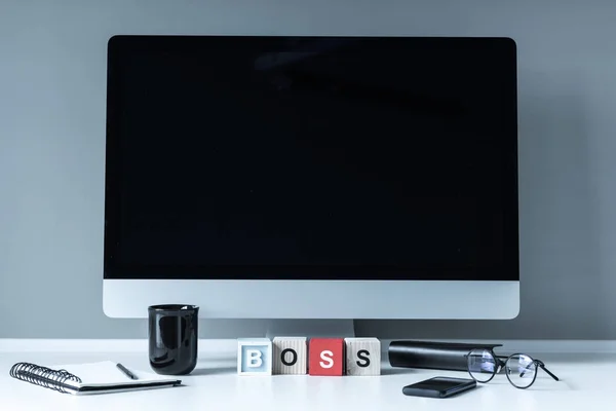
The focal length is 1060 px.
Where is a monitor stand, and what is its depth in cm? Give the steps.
Location: (310, 328)
Opposite edges: (267, 328), (354, 328)
Size in the image = 354 - 267 = 87 px
True size: about 13.3 cm
Depth = focal length * true size / size in the image = 1060 * 13.3 / 87 = 162.0 cm
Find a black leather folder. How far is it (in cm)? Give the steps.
Location: (432, 355)
Opposite edges: (389, 355), (501, 345)
Size in the image = sqrt((501 - 389)^2 + (355 - 345)^2) = 112 px
True size: about 15.9 cm
Depth = focal length * true size / size in the image = 1060 * 15.9 / 112 = 150.5 cm
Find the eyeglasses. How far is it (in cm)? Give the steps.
Location: (510, 365)
Opposite edges: (467, 361), (557, 377)
Size in the image = sqrt((557 - 467)^2 + (377 - 361)^2) = 91 px
True size: about 12.4 cm
Depth = focal length * true size / size in the image = 1060 * 12.4 / 91 = 144.4 cm
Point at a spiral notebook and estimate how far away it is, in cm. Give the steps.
Location: (89, 377)
Opposite edges: (9, 373), (180, 383)
Size in the image = sqrt((180 - 9)^2 + (383 - 373)^2) = 171 px
True size: about 22.0 cm
Depth = focal length * true size / size in the image = 1060 * 22.0 / 171 = 136.4 cm
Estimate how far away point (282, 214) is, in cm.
155.8
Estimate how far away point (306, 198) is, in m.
1.558
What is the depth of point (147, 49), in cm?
157.5
